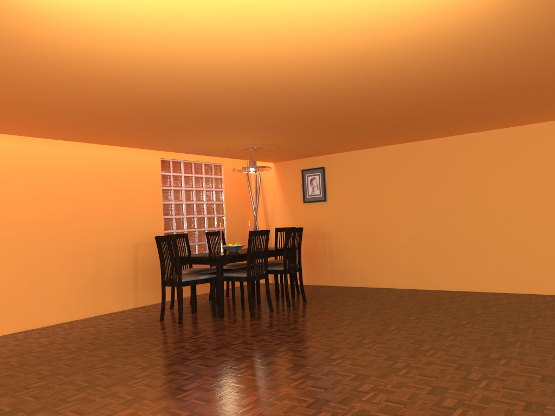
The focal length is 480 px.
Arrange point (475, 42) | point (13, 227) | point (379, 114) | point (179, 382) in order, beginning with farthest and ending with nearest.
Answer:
point (13, 227), point (379, 114), point (179, 382), point (475, 42)

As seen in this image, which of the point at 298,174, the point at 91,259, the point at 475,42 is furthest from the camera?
the point at 298,174

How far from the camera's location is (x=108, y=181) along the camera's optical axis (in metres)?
5.19

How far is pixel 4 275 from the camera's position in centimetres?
429

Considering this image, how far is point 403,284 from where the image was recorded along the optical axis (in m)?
5.69

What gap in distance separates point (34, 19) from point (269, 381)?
80.7 inches

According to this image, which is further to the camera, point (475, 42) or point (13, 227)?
point (13, 227)

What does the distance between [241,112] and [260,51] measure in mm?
1286

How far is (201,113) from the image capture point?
11.9 feet

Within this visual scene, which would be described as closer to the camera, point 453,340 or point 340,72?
point 340,72

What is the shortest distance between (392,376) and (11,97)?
277cm

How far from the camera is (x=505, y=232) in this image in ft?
16.4

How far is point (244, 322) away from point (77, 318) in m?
1.80

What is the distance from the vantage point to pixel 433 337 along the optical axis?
132 inches

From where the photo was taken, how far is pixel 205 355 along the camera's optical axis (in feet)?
10.6

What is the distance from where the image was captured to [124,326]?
4.33 metres

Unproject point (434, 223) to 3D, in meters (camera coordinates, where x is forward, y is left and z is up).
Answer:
(5.46, -1.78, -0.18)

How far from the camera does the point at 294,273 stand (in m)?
5.40

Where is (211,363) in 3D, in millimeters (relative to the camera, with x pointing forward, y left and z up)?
(3019, 414, -979)

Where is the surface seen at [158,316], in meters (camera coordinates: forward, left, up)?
(4.78, 1.18, -1.08)

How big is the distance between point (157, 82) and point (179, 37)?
2.24ft

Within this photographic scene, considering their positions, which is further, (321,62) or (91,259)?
(91,259)

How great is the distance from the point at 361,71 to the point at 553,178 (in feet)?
9.85
